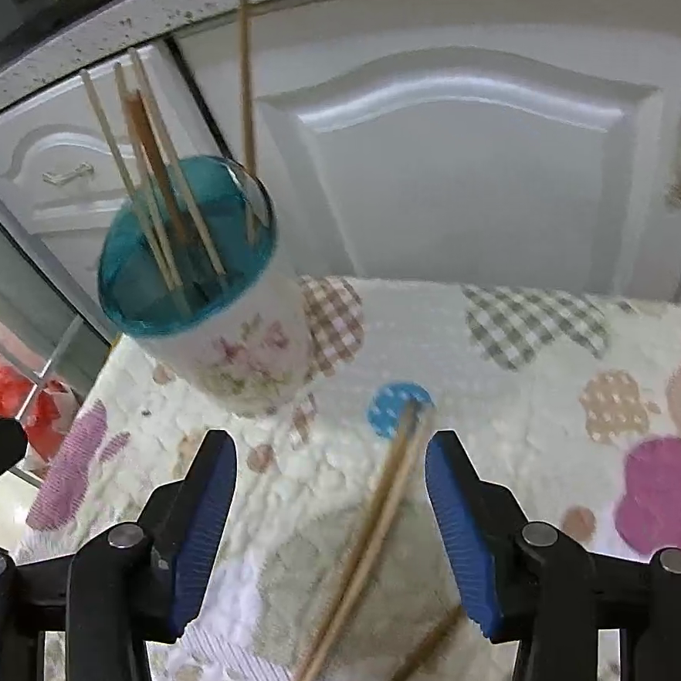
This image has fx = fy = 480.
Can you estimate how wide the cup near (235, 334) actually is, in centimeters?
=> ~10.4 cm.
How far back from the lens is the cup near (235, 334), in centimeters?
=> ~25.6 cm.
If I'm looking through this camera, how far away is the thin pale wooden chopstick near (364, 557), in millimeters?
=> ~246 mm.
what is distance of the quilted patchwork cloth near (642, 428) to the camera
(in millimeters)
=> ~237 mm.
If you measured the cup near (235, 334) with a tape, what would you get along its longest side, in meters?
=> ~0.162 m.
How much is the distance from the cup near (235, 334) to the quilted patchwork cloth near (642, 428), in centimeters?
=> ~24.9 cm.
